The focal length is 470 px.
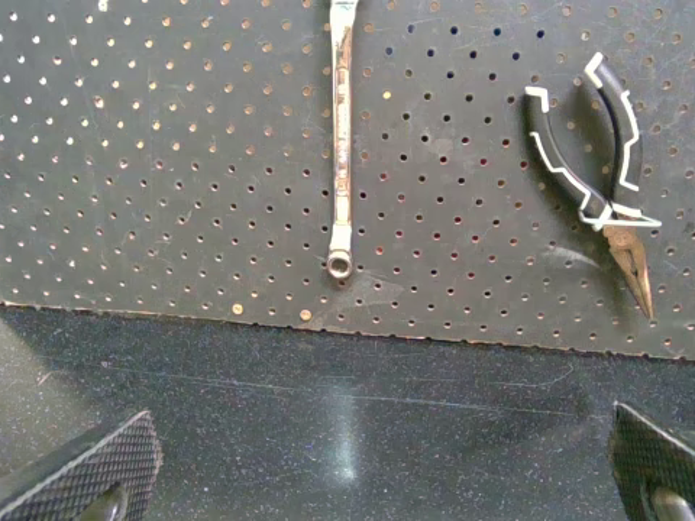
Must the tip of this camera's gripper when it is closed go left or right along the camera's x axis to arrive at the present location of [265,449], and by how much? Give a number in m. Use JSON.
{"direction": "left", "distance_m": 0.052}

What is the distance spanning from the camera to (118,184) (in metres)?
0.34

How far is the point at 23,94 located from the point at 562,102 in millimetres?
361

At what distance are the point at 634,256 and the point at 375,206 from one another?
172 mm

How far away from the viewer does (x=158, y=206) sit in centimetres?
34.5

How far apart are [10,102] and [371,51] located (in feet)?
0.83

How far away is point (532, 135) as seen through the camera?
289mm

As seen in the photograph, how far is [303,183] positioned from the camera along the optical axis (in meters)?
0.32

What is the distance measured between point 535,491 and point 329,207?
8.36 inches

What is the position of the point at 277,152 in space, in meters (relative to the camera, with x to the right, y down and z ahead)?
(-0.047, -0.073, 0.320)

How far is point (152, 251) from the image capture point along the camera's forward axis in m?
0.36

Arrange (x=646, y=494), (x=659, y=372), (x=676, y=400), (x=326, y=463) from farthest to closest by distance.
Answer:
1. (x=659, y=372)
2. (x=676, y=400)
3. (x=326, y=463)
4. (x=646, y=494)

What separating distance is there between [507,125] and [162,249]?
259mm

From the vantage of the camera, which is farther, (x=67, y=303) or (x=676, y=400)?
(x=67, y=303)

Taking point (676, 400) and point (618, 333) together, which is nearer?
point (676, 400)

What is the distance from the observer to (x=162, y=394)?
307mm

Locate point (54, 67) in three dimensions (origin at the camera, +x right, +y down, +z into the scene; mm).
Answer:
(-197, -130, 325)

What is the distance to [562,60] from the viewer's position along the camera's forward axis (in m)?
0.28

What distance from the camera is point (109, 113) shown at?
329mm

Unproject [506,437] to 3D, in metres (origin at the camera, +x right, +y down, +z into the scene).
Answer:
(0.095, 0.106, 0.273)

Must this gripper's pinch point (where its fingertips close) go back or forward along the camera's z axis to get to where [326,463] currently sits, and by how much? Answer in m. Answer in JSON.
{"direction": "forward", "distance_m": 0.165}

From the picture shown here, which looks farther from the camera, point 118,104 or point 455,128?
point 118,104

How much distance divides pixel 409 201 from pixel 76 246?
25.5 centimetres

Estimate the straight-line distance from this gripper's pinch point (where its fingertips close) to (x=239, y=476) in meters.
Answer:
0.19

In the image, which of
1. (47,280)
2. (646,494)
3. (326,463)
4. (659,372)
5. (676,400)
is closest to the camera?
(646,494)

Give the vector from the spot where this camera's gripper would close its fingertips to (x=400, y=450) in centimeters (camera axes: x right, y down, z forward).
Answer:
(2.5, 7.3, 17.1)

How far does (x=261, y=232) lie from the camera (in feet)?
1.11
